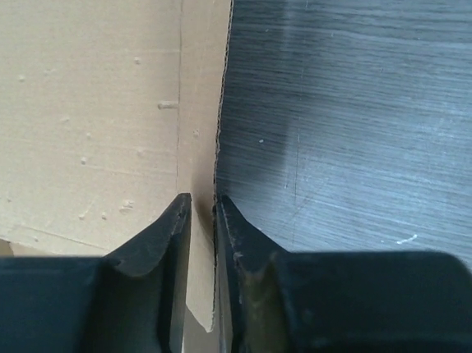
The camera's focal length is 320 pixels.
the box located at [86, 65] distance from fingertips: 14 centimeters
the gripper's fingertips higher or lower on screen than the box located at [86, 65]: lower
